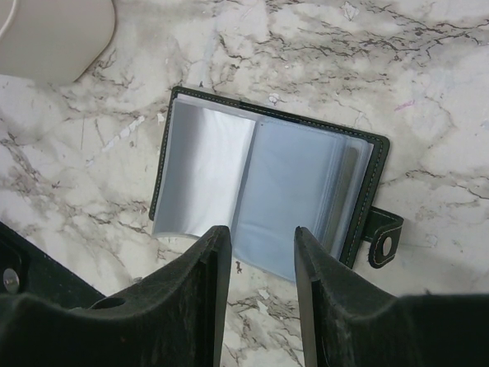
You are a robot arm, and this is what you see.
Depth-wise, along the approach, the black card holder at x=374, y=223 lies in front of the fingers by 3.8 centimetres.
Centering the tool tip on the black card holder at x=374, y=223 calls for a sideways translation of 6.5 centimetres right.
